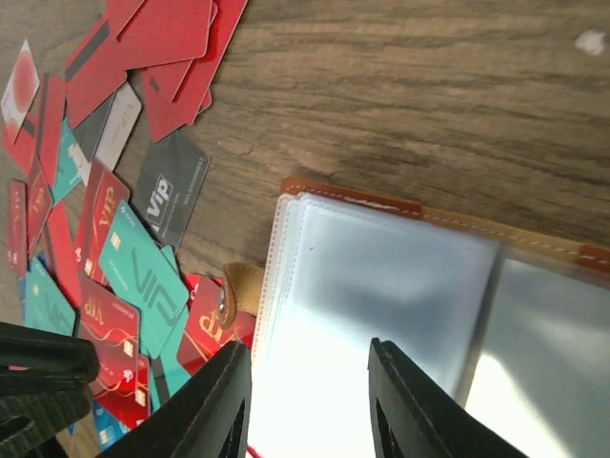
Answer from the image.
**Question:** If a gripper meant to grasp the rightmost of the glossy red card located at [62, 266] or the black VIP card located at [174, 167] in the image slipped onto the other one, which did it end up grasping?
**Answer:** the glossy red card

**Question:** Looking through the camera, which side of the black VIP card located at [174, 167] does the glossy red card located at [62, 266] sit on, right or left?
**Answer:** left

